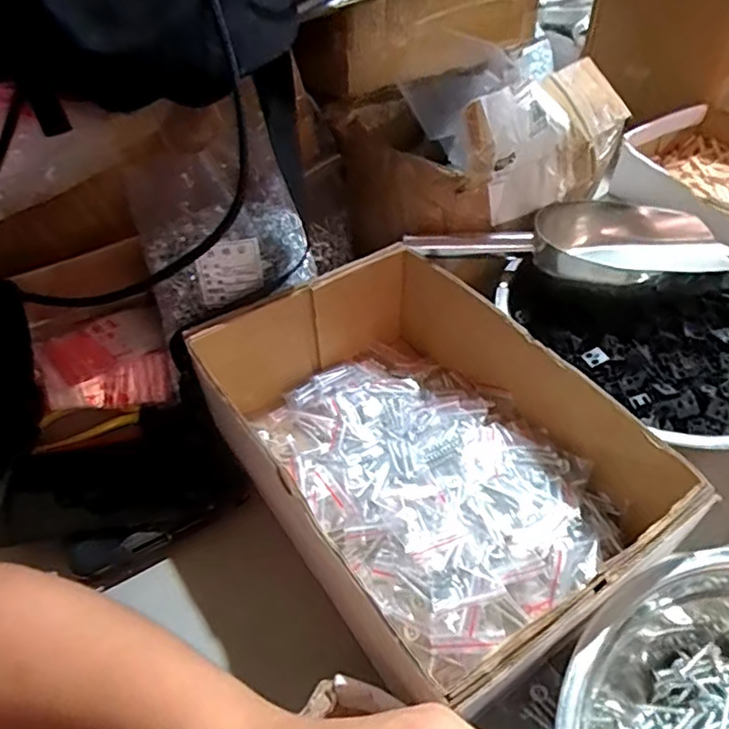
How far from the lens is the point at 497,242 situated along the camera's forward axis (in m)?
0.49

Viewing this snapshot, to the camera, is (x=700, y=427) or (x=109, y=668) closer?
(x=109, y=668)

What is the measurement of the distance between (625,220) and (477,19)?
28.5 centimetres

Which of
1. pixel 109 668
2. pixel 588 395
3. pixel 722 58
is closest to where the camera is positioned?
pixel 109 668

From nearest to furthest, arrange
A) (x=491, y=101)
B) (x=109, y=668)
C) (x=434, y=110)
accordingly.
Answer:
(x=109, y=668) < (x=491, y=101) < (x=434, y=110)

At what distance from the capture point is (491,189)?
18.61 inches

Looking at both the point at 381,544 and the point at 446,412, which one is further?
the point at 446,412

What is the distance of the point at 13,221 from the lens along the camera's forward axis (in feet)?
1.46

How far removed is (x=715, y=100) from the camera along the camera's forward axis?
71.8 cm

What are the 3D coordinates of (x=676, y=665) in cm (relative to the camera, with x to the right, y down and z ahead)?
(18.2, 17.6, 33.9)

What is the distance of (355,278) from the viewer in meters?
0.47

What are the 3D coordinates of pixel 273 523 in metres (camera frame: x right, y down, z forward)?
(-0.065, 0.114, 0.421)

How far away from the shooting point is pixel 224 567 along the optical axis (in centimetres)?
41.4

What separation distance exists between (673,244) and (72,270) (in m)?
0.49

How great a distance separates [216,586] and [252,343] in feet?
0.57

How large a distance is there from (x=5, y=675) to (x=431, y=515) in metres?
0.23

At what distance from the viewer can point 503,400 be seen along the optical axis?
456 mm

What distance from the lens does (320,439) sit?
1.530 ft

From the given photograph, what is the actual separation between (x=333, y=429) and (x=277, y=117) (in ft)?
0.77

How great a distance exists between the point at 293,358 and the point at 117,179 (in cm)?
18.2

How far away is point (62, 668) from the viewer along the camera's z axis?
0.27 metres

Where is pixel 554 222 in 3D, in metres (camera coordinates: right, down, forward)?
(0.170, -0.126, 0.530)

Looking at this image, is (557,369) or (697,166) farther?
(697,166)
